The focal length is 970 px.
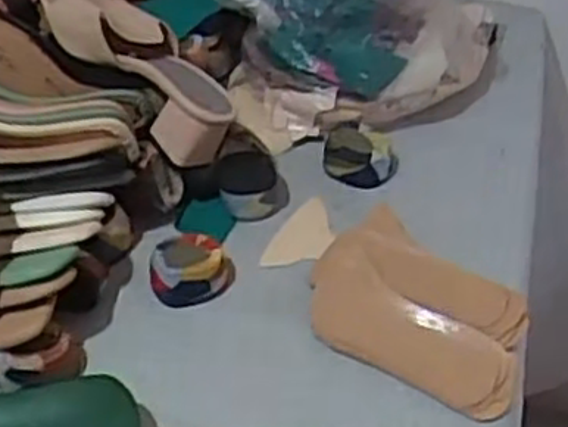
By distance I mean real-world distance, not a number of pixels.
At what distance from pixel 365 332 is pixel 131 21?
0.333 metres

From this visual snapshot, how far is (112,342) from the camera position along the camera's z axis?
0.756 m

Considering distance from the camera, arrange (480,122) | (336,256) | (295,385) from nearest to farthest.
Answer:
(295,385), (336,256), (480,122)

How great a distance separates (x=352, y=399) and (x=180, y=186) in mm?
247

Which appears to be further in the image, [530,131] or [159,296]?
[530,131]

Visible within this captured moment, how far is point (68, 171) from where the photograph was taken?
0.759 meters

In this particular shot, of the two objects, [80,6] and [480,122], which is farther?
[480,122]

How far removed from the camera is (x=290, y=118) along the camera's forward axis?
0.888 m

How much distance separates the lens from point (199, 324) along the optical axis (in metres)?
0.764

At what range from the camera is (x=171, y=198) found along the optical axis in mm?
852

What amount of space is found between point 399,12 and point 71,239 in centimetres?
33.3

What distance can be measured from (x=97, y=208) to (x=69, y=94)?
4.17 inches

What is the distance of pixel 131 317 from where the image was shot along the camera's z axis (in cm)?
77.9

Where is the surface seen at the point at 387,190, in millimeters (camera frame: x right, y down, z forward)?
(90, -20, 839)

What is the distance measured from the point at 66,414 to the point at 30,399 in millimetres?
27

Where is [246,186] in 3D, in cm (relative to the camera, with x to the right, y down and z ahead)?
(-3.2, -2.3, 82.1)

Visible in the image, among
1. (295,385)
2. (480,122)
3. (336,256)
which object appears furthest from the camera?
(480,122)

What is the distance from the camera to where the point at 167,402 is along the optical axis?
0.710 m

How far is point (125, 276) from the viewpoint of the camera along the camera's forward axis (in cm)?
80.8

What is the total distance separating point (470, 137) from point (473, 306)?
0.710 feet

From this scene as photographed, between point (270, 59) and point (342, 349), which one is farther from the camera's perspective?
point (270, 59)

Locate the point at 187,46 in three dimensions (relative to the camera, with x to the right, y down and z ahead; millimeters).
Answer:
(-92, -159, 917)

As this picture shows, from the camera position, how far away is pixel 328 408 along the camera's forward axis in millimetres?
708
